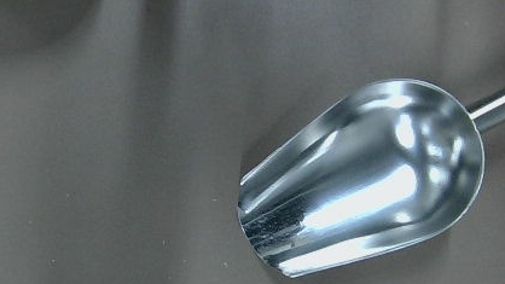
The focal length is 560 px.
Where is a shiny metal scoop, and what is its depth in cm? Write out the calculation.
Pixel: (382, 174)
Opposite edges: (398, 80), (440, 232)
Span in pixels = √((440 − 398)² + (232 − 80)²) = 158 px
Physical span ≈ 9.4 cm
Distance from the camera = focal length × physical span ÷ span in pixels = 560 × 9.4 ÷ 158 = 33.3 cm
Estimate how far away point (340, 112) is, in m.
0.34
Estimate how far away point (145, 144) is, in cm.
37.4
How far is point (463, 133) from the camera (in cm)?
32.5
